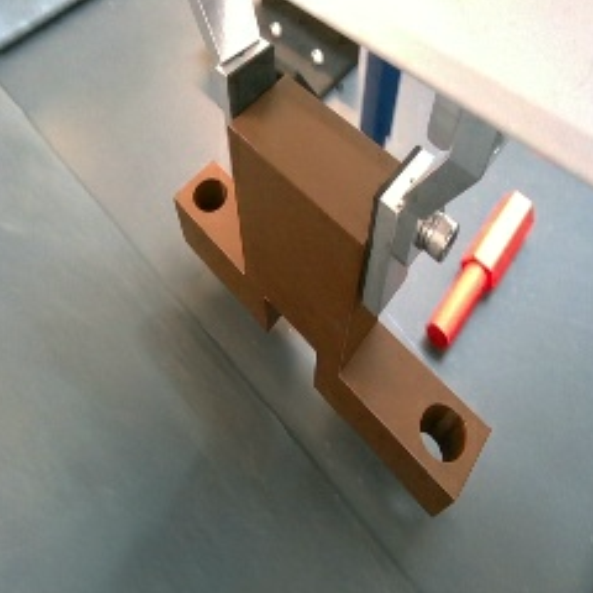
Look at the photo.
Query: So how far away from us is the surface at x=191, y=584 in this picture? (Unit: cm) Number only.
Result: 13.6
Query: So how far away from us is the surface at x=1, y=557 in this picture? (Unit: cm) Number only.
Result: 12.5
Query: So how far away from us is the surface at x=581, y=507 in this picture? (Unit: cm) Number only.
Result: 19.5
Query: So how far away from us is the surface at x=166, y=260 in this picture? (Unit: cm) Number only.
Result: 26.5
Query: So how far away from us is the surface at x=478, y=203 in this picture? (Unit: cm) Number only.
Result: 27.8
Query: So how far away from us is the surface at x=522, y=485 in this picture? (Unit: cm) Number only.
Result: 20.0
